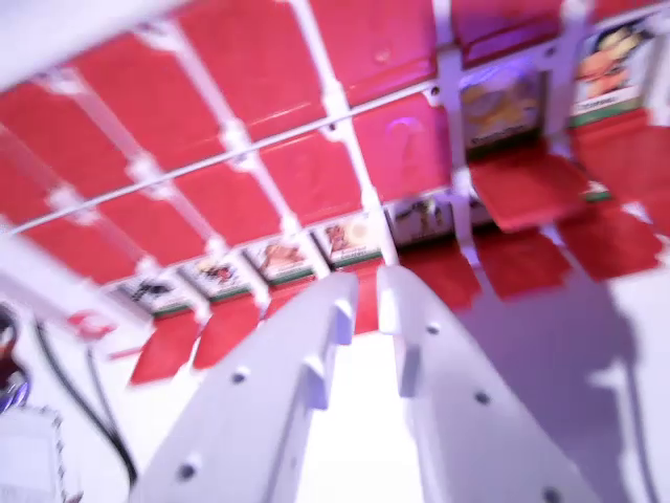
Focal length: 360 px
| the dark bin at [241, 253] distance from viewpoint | No dark bin in this image. |
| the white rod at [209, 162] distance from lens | 11.4 cm. |
